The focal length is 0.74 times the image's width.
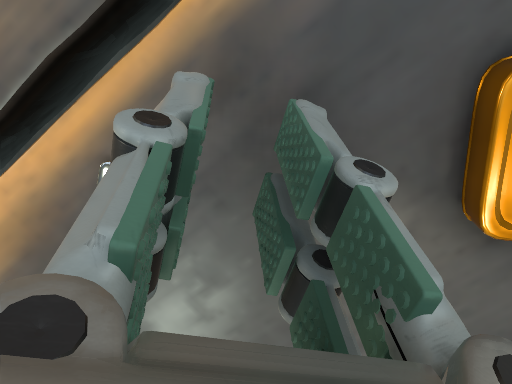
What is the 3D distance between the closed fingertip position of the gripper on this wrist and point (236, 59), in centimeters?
6.1

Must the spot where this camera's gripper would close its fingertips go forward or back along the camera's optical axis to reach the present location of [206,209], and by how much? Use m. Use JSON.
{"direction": "forward", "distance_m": 0.062}

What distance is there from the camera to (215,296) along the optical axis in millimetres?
211

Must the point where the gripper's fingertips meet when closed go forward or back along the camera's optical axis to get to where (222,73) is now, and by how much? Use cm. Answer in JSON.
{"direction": "forward", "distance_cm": 3.7}

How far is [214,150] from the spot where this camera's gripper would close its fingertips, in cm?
5.4

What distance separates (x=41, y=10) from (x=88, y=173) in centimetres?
7.3

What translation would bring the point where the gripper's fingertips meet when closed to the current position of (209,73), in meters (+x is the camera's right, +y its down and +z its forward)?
(-0.014, -0.046, 0.037)

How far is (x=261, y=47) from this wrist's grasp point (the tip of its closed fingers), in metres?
0.064

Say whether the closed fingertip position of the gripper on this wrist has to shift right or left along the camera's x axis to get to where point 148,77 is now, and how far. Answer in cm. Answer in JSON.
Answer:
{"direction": "left", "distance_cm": 4.1}

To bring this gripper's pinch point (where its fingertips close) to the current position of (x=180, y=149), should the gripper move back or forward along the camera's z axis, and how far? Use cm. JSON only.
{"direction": "back", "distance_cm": 4.4}

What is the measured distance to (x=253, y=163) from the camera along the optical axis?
0.180 metres

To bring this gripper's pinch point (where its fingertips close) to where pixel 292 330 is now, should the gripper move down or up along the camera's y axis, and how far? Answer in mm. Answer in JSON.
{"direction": "down", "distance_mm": 45}

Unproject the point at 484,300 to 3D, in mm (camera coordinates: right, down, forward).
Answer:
(119, 56, 199)

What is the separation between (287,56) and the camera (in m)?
0.161

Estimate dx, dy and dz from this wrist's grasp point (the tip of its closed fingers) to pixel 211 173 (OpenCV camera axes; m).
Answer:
(-0.015, -0.003, 0.055)

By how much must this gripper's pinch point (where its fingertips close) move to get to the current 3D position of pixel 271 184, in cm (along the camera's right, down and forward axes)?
(1.2, 0.3, 1.2)

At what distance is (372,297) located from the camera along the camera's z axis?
7.3 cm

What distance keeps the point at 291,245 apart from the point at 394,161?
0.087m

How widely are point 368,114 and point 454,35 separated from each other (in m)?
0.044

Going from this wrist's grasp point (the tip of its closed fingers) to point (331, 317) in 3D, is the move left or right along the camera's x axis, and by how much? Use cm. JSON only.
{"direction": "right", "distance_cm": 2.5}
